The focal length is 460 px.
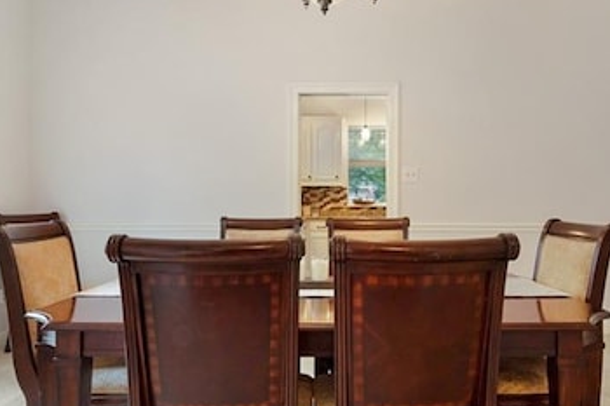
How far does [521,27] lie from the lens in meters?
3.56

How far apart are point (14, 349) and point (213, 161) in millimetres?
2287

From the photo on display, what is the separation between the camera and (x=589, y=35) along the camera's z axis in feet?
11.6

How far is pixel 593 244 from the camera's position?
1.67m

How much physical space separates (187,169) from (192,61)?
0.86m

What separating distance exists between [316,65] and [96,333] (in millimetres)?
2836

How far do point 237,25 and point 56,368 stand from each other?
3025mm

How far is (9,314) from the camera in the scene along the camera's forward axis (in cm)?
159

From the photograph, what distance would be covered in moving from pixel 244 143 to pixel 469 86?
1.84 metres

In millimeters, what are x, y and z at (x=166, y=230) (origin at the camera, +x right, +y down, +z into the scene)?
(-1108, 230, 3780)

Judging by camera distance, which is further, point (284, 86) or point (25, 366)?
point (284, 86)

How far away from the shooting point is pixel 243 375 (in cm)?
116

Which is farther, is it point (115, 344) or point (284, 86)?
point (284, 86)

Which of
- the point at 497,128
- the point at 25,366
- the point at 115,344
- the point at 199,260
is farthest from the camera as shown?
the point at 497,128

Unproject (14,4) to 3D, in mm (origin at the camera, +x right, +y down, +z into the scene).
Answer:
(-2192, -1504, 3653)

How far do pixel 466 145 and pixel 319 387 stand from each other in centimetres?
264

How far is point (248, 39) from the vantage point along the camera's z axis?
3702mm

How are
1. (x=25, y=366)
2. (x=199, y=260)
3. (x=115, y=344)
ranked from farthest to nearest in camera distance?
(x=25, y=366) → (x=115, y=344) → (x=199, y=260)

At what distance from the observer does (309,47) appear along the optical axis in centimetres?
367

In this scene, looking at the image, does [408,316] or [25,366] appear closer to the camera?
[408,316]

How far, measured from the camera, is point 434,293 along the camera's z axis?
1094mm

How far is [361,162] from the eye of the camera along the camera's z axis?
5931mm

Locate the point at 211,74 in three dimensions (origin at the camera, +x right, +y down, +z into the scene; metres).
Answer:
(-0.73, -1.02, 3.73)
